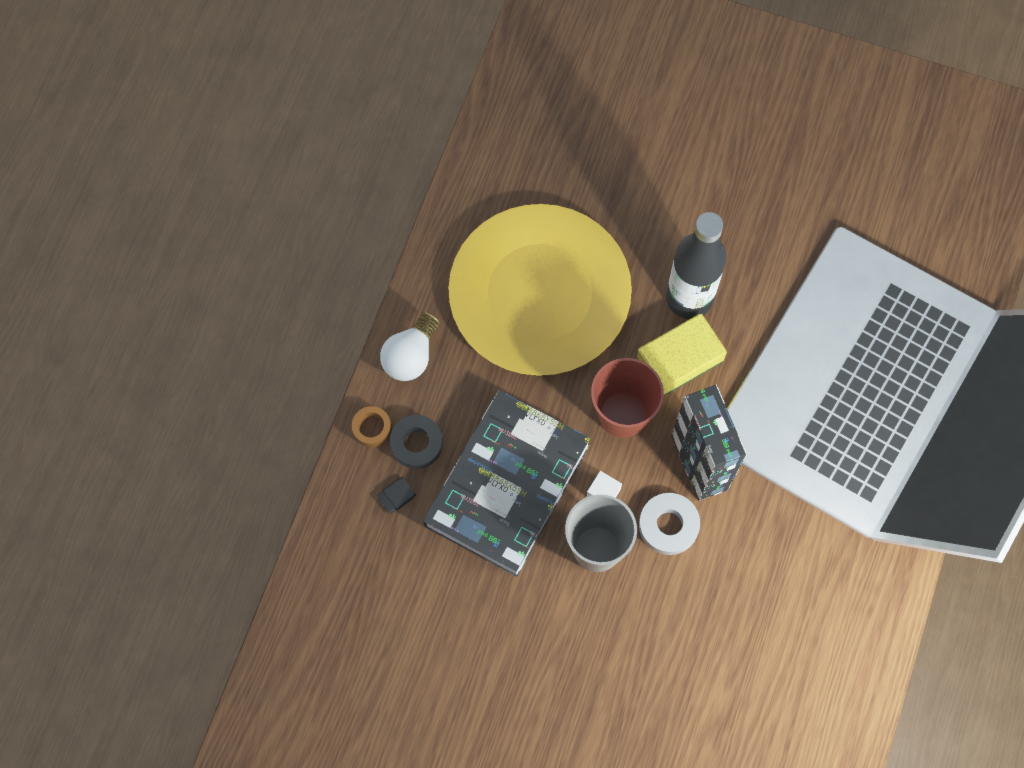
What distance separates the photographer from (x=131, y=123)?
8.857 feet

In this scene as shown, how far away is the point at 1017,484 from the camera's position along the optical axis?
5.477ft

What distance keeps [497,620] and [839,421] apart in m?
0.482

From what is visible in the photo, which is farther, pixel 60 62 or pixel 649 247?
pixel 60 62

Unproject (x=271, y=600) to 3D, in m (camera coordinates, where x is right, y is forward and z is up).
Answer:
(-0.287, 1.809, -0.259)

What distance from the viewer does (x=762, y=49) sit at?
6.615ft

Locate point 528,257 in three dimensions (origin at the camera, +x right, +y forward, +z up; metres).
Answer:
(0.021, 1.929, 0.161)

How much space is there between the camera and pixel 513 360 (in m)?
1.877

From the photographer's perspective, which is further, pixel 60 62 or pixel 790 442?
pixel 60 62

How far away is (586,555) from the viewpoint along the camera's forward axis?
181.5 centimetres

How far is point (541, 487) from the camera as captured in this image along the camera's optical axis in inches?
71.19

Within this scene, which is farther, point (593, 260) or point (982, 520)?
point (593, 260)

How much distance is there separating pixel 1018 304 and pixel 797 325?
0.854m

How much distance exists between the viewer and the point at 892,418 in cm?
185.0

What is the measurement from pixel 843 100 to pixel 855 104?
0.016 m

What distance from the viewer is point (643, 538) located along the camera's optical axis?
1.816 meters

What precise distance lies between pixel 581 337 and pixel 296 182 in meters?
0.948

